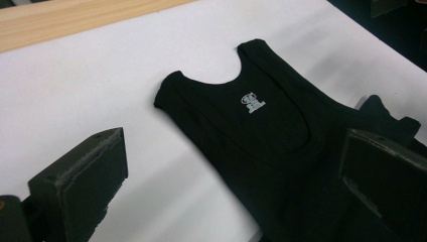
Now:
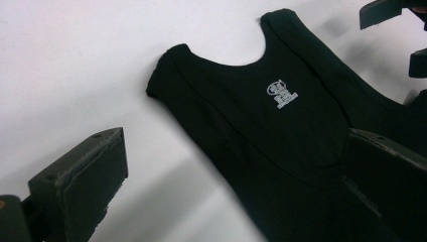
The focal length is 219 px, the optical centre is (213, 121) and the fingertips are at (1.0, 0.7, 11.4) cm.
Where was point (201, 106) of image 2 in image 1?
[192, 113]
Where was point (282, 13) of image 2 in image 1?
[254, 43]
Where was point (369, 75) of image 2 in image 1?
[325, 85]
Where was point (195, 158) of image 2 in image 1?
[190, 151]
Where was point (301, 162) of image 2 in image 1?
[266, 151]
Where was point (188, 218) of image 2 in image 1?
[183, 201]
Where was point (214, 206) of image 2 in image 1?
[205, 187]
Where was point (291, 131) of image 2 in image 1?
[259, 129]
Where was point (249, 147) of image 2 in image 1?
[228, 141]
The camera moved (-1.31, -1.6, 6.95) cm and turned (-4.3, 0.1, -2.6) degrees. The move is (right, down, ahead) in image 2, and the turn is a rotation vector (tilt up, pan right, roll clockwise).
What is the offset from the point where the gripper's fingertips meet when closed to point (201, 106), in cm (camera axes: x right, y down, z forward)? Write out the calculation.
In image 1: (192, 113)
Lens distortion: small
Without the rotation = (192, 113) rotated by (4.3, -0.1, 2.6) degrees = (192, 96)
Parallax in y = 96 - 106 = -10 px
Pixels from centre = 96 - 121 = -25 px
Depth = (focal length * move down - pixels from centre * move ahead) / parallax = (219 * (-1.6) - (-25) * 6.95) / (-10) = (-350.4 - (-173.75)) / (-10) = -176.65 / (-10) = 17.7 cm
Right of the camera = (x - centre x) * depth / focal length = (201 - 213) * 17.7 / 219 = -1.0 cm
Down from the camera = (y - centre y) * depth / focal length = (106 - 121) * 17.7 / 219 = -1.2 cm
From the fingertips = (right, down, depth) - fingertips = (-1.0, -1.2, 17.7) - (1.0, 0.7, 11.4) = (-2.0, -1.9, 6.3) cm
Is that point where the fingertips would close? no
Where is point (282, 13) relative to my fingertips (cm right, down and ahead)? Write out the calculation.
In image 1: (254, 43)
Lens distortion: small
Without the rotation = (254, 43) rotated by (4.3, -0.1, 2.6) degrees = (259, 26)
Parallax in x = 259 - 282 = -23 px
Pixels from centre = 259 - 213 = 46 px
Depth = (focal length * move right - pixels from centre * move ahead) / parallax = (219 * (-1.31) - 46 * 6.95) / (-23) = (-286.89 - 319.7) / (-23) = -606.59 / (-23) = 26.4 cm
Right of the camera = (x - centre x) * depth / focal length = (282 - 213) * 26.4 / 219 = 8.3 cm
Down from the camera = (y - centre y) * depth / focal length = (13 - 121) * 26.4 / 219 = -13.0 cm
From the fingertips = (right, down, depth) - fingertips = (8.3, -13.0, 26.4) - (1.0, 0.7, 11.4) = (7.3, -13.7, 15.0) cm
Is that point where the fingertips would close? no
